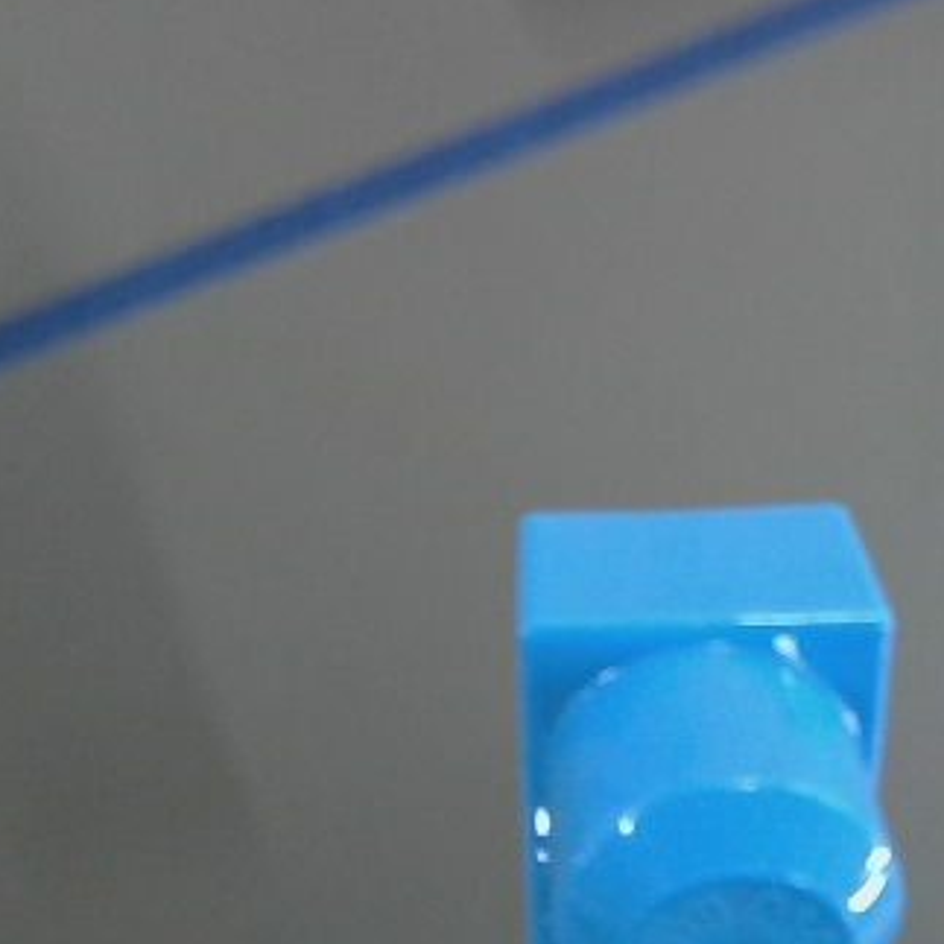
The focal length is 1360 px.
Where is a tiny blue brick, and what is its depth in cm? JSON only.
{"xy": [717, 916], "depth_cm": 12.3}
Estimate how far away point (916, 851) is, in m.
0.351
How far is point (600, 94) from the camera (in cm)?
33.7
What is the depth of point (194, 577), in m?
0.329
